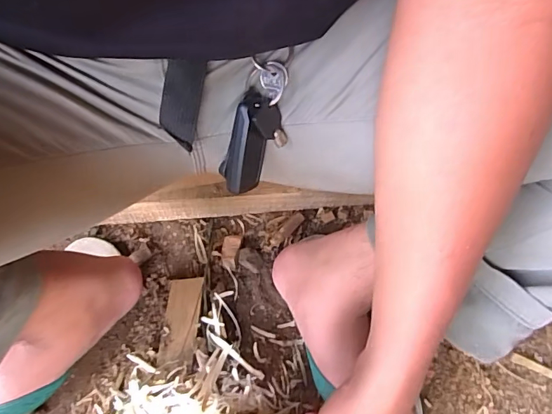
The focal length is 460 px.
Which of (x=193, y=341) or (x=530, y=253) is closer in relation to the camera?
(x=530, y=253)

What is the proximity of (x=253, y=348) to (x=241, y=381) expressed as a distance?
4.1cm

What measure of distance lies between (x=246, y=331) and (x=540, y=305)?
0.288 metres

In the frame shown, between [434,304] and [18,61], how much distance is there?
298mm

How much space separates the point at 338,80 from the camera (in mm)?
321

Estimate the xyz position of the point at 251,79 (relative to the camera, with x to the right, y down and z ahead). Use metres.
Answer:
(-0.017, -0.090, 0.329)

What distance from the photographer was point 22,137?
0.282 meters

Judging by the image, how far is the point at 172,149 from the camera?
13.44 inches

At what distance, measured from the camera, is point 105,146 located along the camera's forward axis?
0.313 meters

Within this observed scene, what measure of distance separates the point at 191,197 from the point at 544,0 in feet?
1.297

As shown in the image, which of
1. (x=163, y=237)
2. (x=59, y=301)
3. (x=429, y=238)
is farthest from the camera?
(x=163, y=237)

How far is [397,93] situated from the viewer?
0.255 metres

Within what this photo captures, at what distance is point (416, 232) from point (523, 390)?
34.5 cm

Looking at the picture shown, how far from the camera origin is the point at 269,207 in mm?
569

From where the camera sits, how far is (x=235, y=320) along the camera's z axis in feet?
1.644

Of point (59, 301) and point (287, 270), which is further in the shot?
point (287, 270)

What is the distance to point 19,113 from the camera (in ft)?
0.932

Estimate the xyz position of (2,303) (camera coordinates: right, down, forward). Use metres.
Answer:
(-0.202, 0.071, 0.344)

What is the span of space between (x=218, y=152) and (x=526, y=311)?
26.0 centimetres

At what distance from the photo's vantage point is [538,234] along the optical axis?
309 millimetres

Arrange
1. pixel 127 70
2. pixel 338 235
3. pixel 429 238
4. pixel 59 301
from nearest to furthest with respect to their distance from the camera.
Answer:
pixel 429 238 < pixel 127 70 < pixel 59 301 < pixel 338 235

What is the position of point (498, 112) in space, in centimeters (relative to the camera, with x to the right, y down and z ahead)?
(11.0, -4.7, 22.8)

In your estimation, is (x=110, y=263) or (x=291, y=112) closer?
(x=291, y=112)
